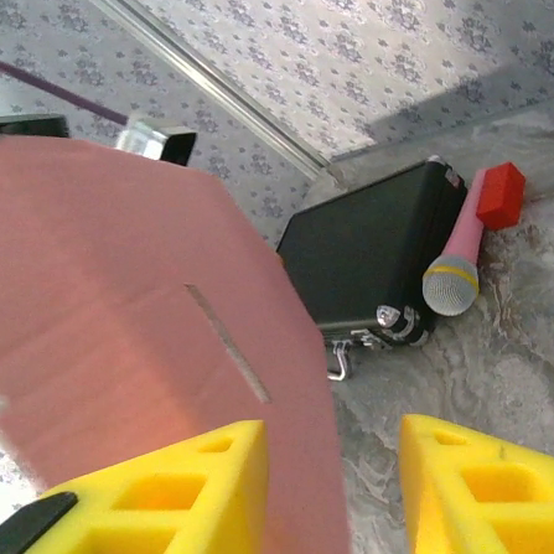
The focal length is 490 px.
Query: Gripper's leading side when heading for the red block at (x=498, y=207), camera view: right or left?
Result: right
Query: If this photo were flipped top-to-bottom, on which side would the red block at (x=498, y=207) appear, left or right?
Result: right
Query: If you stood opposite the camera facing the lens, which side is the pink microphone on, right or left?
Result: left
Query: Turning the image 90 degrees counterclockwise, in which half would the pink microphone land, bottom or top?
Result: top
